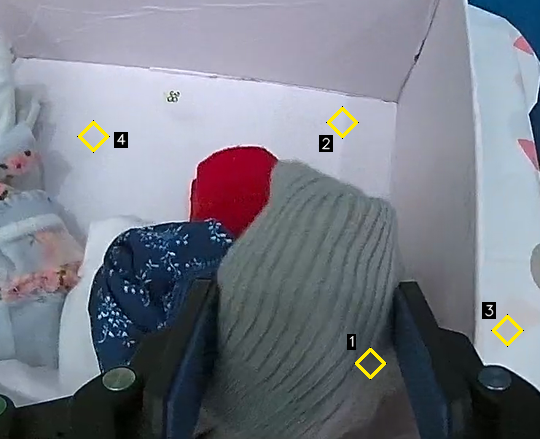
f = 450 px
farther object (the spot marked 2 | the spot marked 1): the spot marked 2
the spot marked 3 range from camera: 22 cm
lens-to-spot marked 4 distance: 27 cm
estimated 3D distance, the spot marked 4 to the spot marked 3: 27 cm
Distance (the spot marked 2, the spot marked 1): 19 cm
